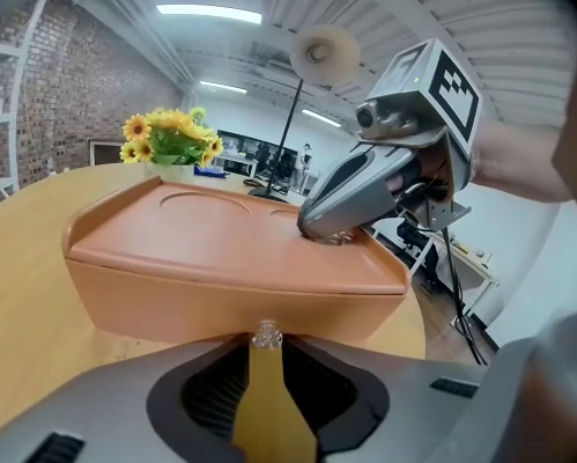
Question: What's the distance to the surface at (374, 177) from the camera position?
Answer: Along the camera's viewing axis, the surface at (374, 177) is 0.117 m out.

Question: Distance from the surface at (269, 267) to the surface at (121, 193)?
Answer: The distance separating the surface at (121, 193) and the surface at (269, 267) is roughly 0.116 m.

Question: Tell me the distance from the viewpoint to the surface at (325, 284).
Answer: In camera coordinates, the surface at (325, 284) has a depth of 0.098 m.

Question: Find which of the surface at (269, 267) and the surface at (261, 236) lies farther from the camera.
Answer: Between the surface at (269, 267) and the surface at (261, 236), the one lying at greater depth is the surface at (261, 236).

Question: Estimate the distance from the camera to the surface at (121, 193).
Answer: Measured from the camera, the surface at (121, 193) is 0.090 m away.

